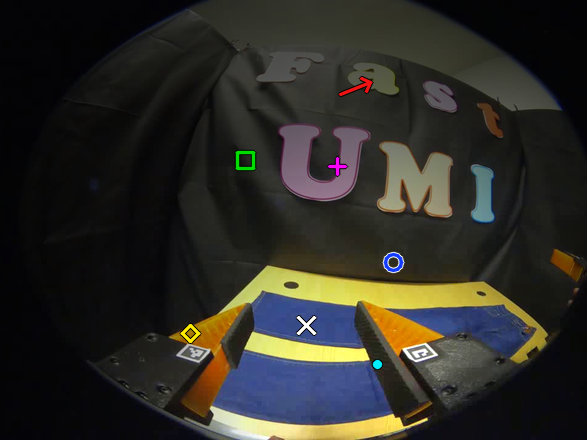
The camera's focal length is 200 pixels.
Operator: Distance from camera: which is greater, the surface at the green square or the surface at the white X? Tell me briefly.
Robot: Probably the surface at the green square.
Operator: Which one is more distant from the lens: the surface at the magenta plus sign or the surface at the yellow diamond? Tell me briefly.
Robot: The surface at the magenta plus sign is deeper.
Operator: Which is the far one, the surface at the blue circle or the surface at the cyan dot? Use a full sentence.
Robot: The surface at the blue circle is the farther one.
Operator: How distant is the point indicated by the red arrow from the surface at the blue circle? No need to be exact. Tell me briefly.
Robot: Estimated: 766 millimetres.
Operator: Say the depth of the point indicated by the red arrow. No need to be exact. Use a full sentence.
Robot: The point indicated by the red arrow sits about 519 millimetres away.
